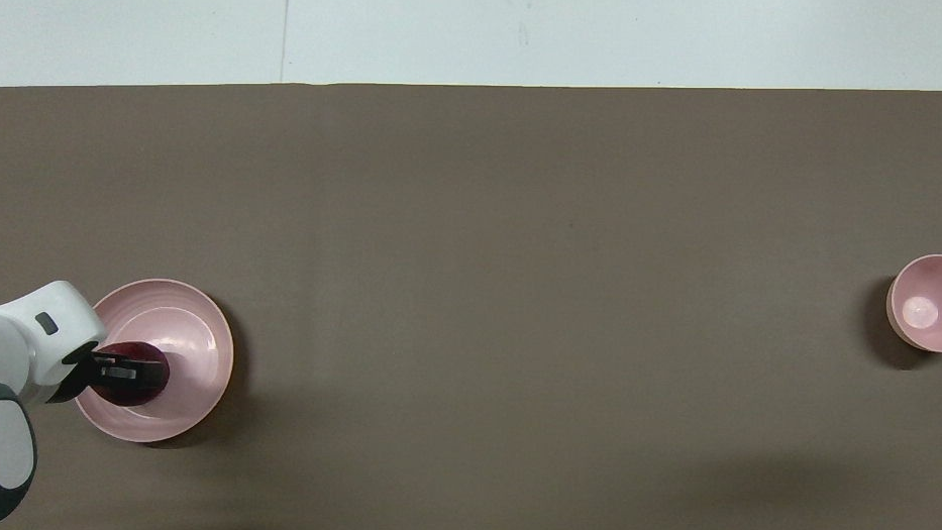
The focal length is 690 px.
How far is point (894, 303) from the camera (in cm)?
87.4
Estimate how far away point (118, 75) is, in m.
0.93
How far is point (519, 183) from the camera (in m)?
0.92
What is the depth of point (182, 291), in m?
0.87
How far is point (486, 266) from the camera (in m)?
0.90
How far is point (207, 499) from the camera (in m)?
0.85
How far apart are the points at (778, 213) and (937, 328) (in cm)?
25.0
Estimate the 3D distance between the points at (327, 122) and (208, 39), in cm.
20.5
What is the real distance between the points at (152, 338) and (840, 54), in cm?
97.9
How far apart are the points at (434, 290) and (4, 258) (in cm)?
55.7
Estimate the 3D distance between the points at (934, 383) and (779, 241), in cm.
26.7
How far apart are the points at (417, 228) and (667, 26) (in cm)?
44.1
